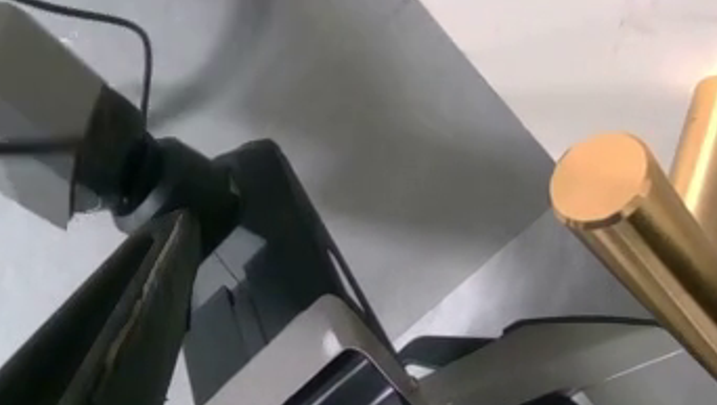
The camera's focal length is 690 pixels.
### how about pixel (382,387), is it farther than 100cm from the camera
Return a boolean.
false

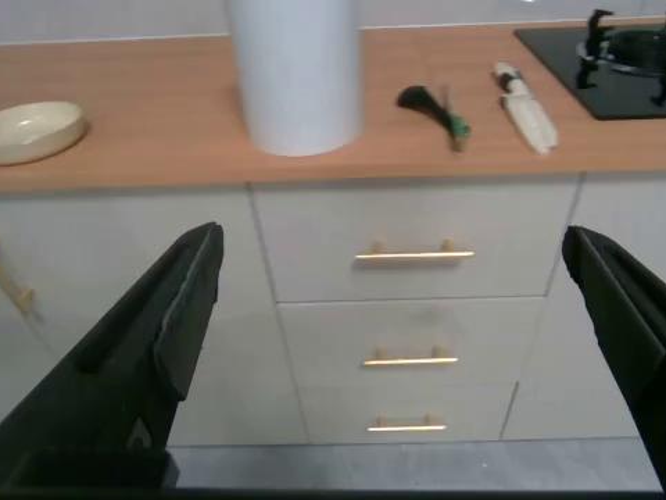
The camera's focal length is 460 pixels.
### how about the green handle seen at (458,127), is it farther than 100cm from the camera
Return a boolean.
false

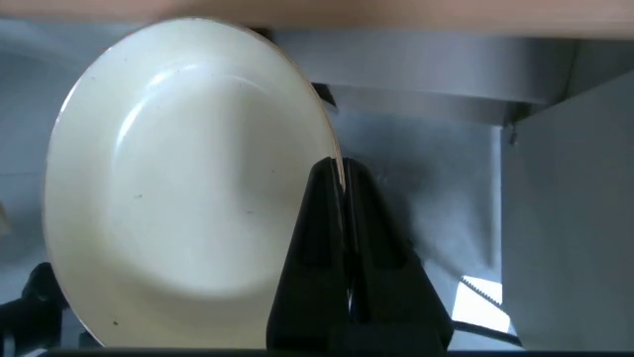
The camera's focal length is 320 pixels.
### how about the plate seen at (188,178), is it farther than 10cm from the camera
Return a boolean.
true

